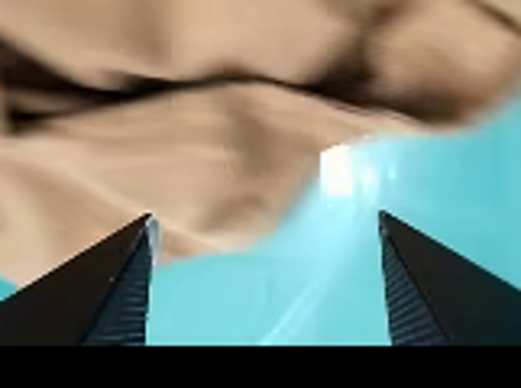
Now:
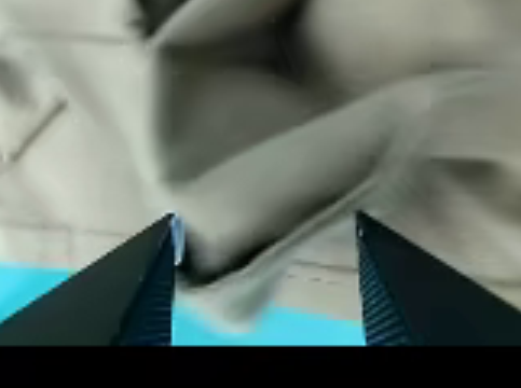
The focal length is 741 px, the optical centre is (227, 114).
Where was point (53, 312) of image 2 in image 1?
on the gripper
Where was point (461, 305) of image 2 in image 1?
on the gripper
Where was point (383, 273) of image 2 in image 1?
on the gripper
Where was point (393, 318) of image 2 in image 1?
on the gripper
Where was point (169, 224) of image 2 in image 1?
on the gripper
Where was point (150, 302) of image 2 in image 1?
on the gripper
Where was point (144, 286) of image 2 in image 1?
on the gripper
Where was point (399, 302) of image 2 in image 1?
on the gripper
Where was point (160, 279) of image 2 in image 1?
on the gripper
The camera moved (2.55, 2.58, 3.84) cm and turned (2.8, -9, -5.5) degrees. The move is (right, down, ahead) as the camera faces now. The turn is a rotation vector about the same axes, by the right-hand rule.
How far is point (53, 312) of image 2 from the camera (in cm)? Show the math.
Match in image 1: it moves with the camera, so can't triangulate
Depth by eye ≈ 13.8 cm
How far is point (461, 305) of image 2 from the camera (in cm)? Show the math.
Match in image 1: it moves with the camera, so can't triangulate
Depth by eye ≈ 13.8 cm
